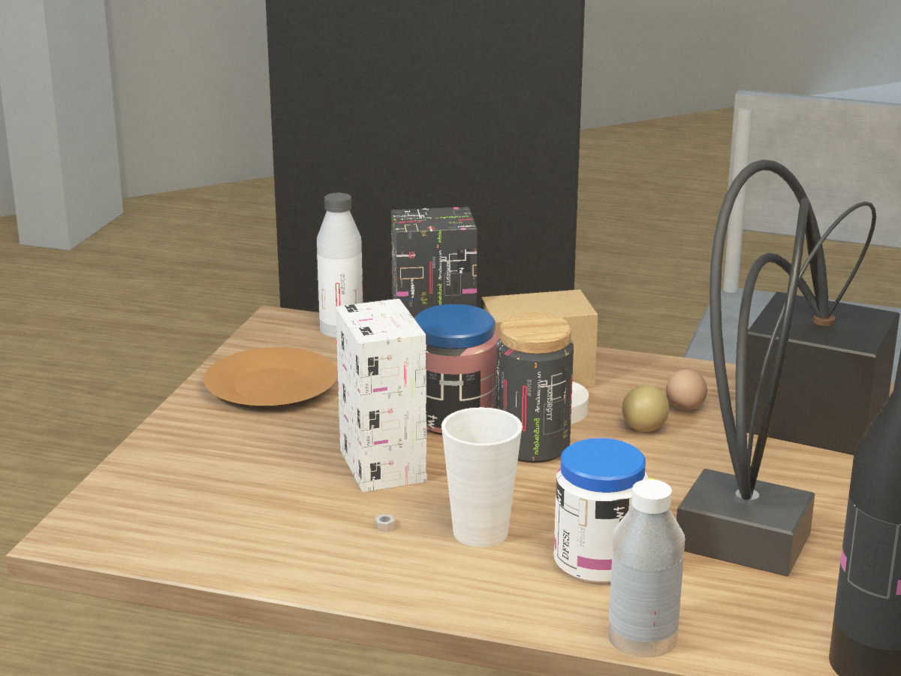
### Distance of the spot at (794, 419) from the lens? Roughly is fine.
1.6 meters

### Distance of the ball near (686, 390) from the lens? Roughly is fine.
1.6 meters

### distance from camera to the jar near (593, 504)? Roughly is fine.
1.3 meters

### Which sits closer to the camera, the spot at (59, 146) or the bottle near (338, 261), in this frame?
the bottle near (338, 261)

